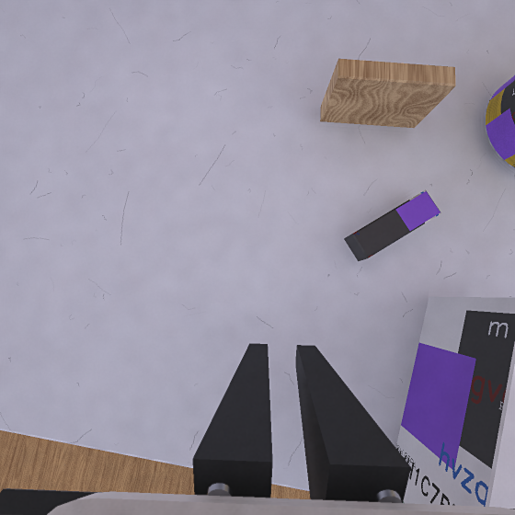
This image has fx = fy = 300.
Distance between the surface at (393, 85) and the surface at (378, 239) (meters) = 0.080 m
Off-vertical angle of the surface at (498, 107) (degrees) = 0 degrees
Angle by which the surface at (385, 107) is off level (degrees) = 90 degrees
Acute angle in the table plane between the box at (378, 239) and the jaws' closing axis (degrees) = 33 degrees
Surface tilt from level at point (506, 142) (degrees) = 90 degrees
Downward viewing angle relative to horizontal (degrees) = 83 degrees
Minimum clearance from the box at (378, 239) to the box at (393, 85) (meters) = 0.046 m
